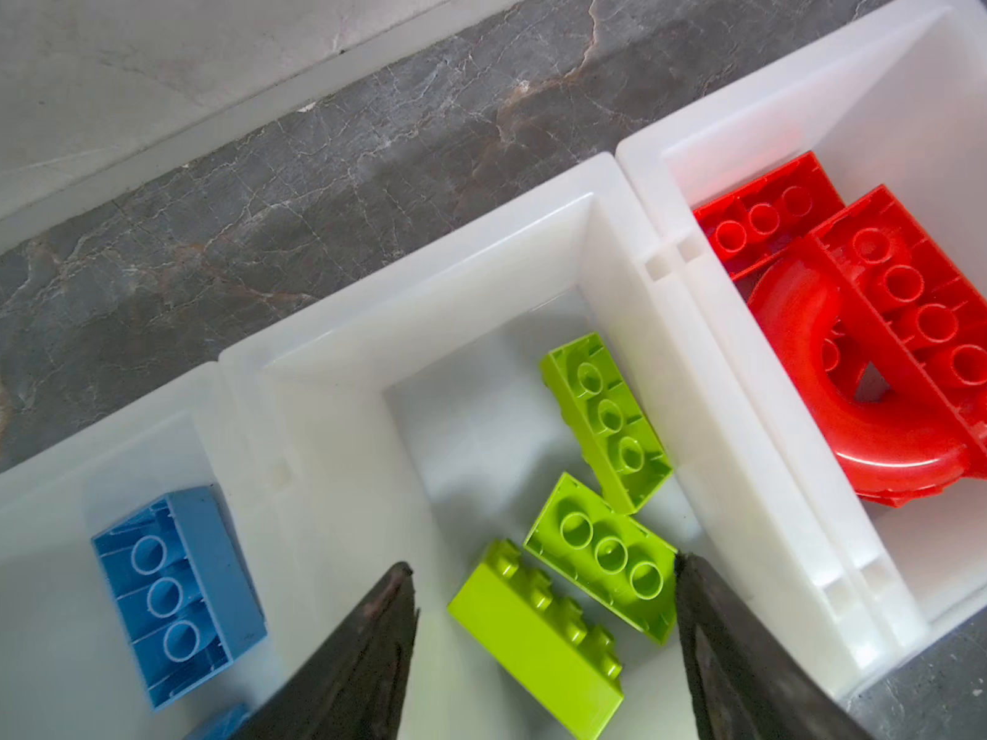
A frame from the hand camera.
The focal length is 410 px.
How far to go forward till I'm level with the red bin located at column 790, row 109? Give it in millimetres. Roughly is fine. Approximately 88 millimetres
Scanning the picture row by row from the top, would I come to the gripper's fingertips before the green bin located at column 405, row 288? No
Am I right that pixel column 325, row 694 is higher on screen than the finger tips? No
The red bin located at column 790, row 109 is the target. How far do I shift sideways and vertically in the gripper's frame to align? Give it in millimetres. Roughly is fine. Right: 79 millimetres; up: 93 millimetres
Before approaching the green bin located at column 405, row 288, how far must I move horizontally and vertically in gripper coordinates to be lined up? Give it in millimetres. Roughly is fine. Left: 38 millimetres; up: 51 millimetres
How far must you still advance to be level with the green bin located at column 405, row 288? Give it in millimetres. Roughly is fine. Approximately 47 millimetres
